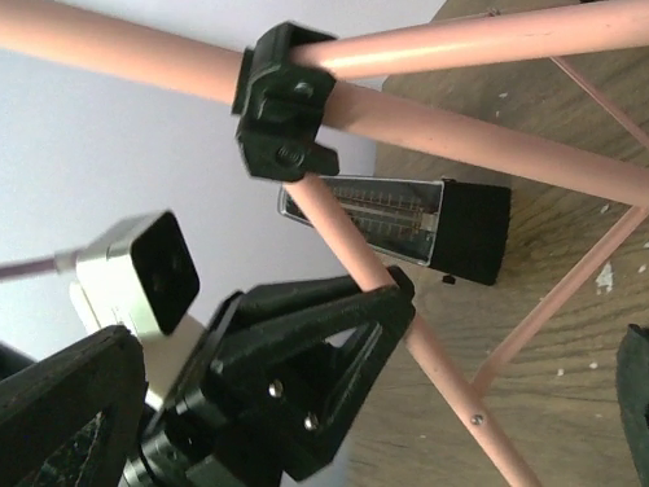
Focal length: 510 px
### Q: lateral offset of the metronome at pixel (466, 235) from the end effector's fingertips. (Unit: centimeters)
Right: 7.8 cm

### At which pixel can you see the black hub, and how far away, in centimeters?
(279, 117), 16.5 cm

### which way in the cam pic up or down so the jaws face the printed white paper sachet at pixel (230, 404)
No printed white paper sachet visible

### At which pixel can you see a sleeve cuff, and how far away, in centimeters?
Sleeve cuff not found

